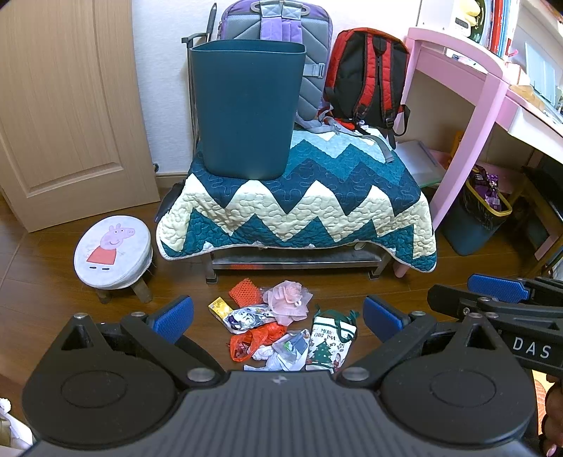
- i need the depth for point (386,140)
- Approx. 82.0 cm
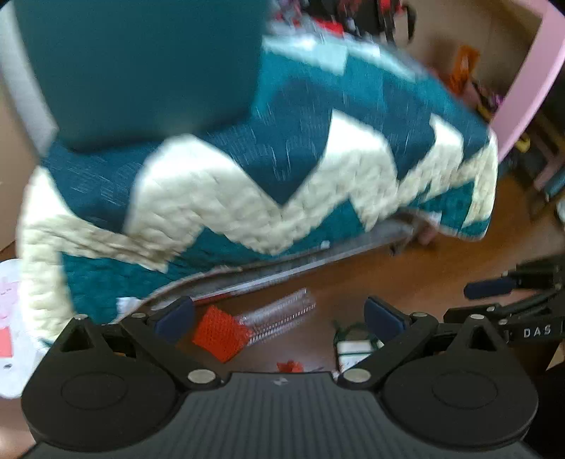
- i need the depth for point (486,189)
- Approx. 36.3 cm
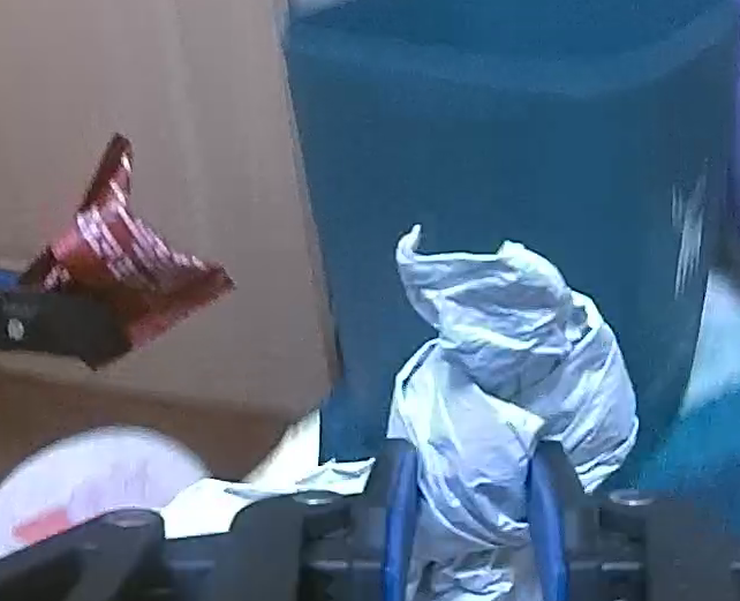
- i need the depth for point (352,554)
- Approx. 9.6 cm
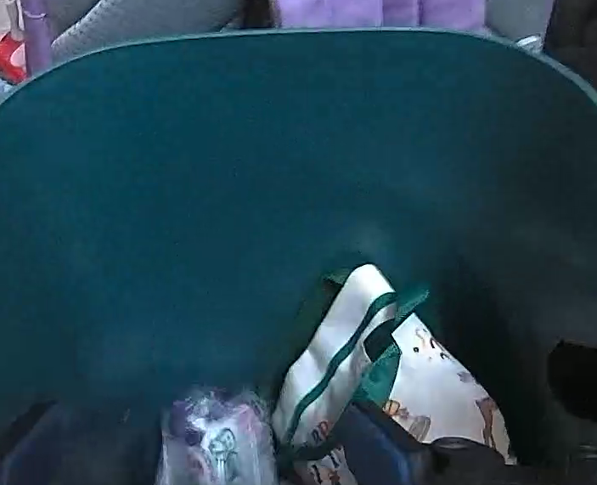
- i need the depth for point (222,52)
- Approx. 24.0 cm
